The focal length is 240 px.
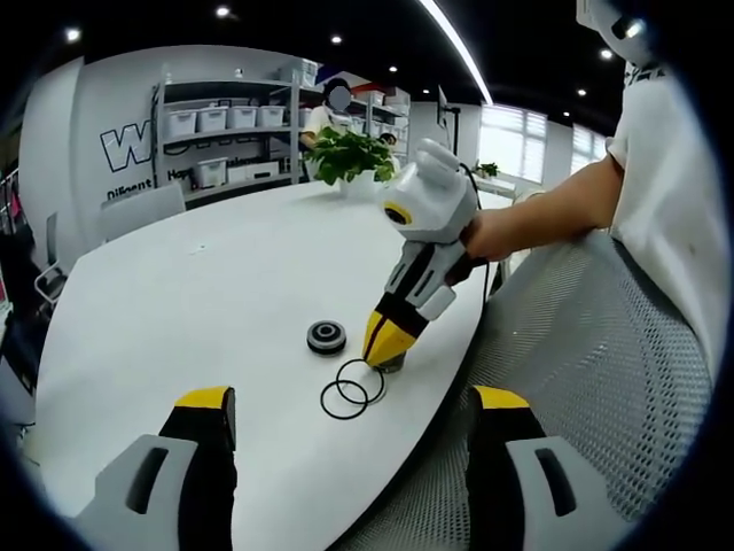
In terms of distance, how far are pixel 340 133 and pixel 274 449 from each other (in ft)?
3.434

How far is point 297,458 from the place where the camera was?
0.150m

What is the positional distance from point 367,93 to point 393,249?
3795 millimetres

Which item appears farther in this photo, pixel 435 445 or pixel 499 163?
pixel 499 163

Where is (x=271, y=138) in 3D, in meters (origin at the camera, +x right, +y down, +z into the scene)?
(-1.101, -1.714, 2.444)

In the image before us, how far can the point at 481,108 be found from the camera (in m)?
4.123

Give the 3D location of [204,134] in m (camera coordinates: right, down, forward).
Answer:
(-1.325, -1.219, 1.456)

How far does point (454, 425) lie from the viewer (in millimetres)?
186

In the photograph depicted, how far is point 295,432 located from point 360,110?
4.245m

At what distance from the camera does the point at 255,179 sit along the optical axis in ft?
7.067

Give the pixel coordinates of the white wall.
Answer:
[76, 114]

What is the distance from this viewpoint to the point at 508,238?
211mm

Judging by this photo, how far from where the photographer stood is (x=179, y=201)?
2.924ft

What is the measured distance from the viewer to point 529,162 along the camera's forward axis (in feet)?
13.234

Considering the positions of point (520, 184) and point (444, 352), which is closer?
point (444, 352)

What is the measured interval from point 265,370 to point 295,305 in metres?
0.116

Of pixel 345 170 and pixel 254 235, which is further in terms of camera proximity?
pixel 345 170

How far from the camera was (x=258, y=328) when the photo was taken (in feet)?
0.926
